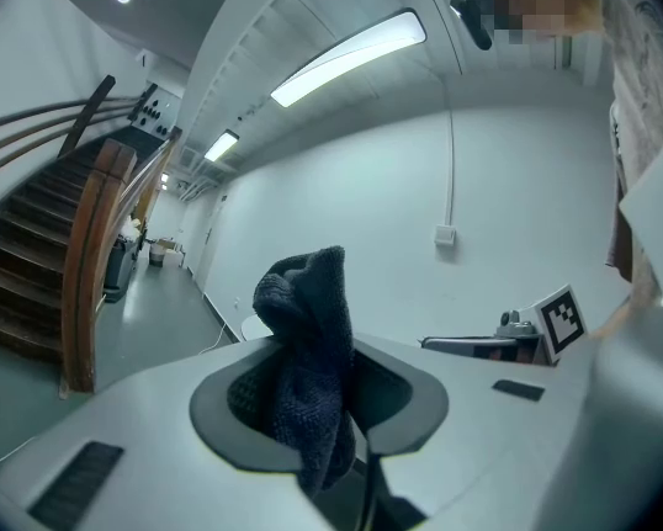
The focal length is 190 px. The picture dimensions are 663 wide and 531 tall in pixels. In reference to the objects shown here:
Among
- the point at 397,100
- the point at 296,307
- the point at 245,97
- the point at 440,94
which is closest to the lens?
the point at 296,307

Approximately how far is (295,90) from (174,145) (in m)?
2.101

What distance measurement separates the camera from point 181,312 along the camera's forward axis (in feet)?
6.083

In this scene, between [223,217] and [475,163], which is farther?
[223,217]

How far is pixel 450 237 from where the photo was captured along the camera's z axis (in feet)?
2.565

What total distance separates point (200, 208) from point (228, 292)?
3.333m

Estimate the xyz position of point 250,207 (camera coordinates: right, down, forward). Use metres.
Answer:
(-1.030, -0.733, 2.164)

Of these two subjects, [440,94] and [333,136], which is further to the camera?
[333,136]

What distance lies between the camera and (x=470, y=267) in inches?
29.25

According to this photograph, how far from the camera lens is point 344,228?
1211 mm

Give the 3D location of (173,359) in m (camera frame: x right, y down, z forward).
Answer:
(-1.204, 0.772, 1.097)

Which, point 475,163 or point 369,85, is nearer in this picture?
point 475,163

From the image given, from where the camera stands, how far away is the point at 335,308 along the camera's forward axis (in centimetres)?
7.8

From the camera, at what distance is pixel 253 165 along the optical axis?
8.241 feet

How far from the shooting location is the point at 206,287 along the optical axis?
2.577m

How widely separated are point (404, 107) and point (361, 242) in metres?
1.097

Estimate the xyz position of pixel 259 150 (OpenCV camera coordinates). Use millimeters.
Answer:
(-1156, -1857, 2541)

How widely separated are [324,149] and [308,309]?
1.800 meters

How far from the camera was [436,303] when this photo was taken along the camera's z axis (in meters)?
0.806

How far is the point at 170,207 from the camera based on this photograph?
4.058m

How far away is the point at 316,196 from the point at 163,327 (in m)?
1.950

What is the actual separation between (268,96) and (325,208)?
57.80 inches

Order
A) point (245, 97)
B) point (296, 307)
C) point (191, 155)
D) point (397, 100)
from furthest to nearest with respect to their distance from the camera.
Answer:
point (191, 155) → point (245, 97) → point (397, 100) → point (296, 307)
